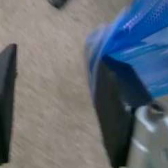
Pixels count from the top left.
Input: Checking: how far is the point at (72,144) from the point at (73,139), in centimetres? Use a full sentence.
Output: In the real scene, the point at (72,144) and the point at (73,139) are separated by 0.6 cm, point to point.
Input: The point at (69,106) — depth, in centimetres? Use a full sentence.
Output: The camera sees the point at (69,106) at a depth of 30.9 cm.
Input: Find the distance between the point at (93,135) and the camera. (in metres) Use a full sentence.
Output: The distance between the lens and the point at (93,135) is 0.303 m.
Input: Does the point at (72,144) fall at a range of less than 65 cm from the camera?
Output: yes
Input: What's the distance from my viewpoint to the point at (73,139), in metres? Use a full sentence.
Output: From the lens, the point at (73,139) is about 0.292 m away.
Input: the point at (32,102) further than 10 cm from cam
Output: yes
